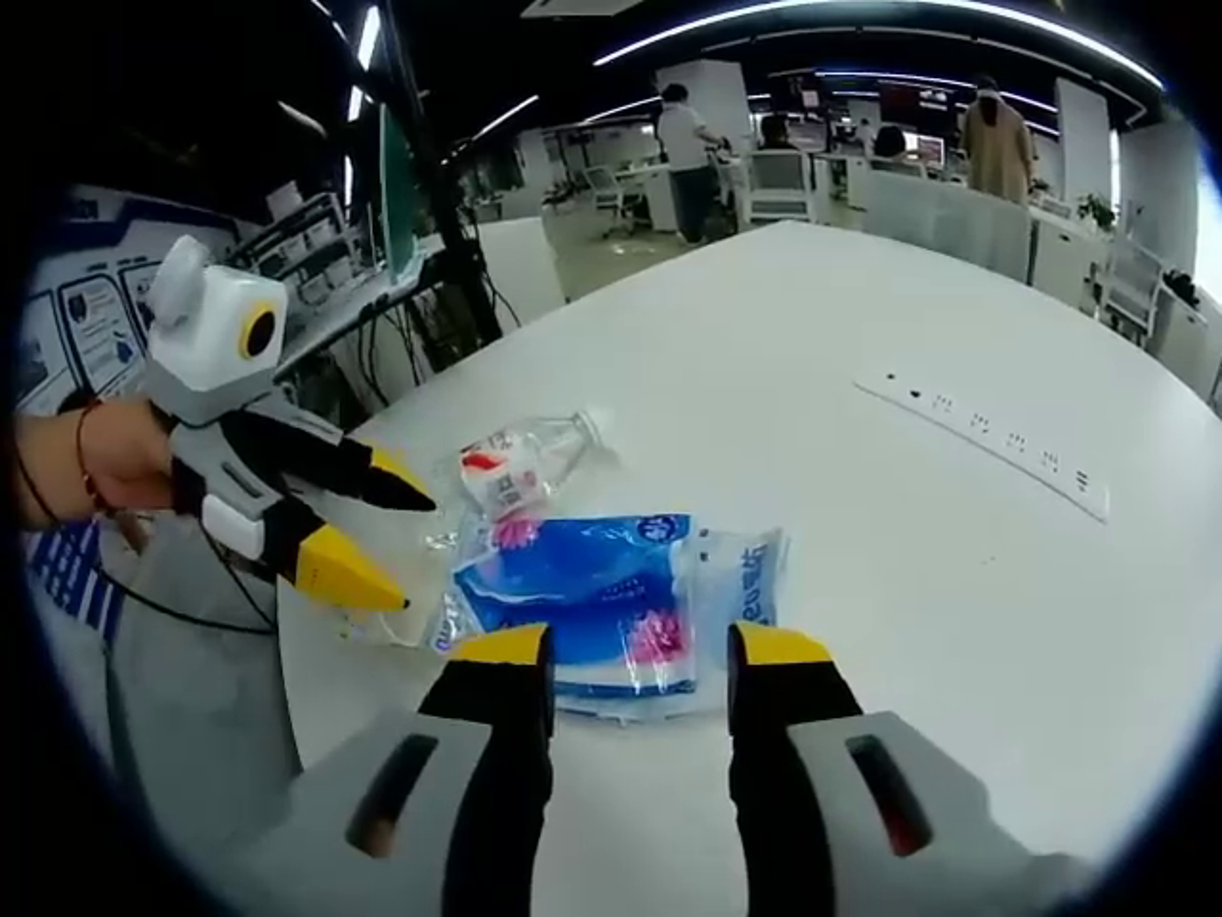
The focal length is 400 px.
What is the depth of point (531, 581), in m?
0.216
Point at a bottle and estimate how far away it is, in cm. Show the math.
Location: (516, 467)
Endpoints: (519, 422), (554, 492)
Apparent size = sqrt((554 - 519)**2 + (492 - 422)**2) = 78 px
True size ~ 5.8 cm
Depth = focal length * true size / apparent size = 400 * 5.8 / 78 = 29.7 cm
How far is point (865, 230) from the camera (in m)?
0.777
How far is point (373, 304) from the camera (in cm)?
40.4
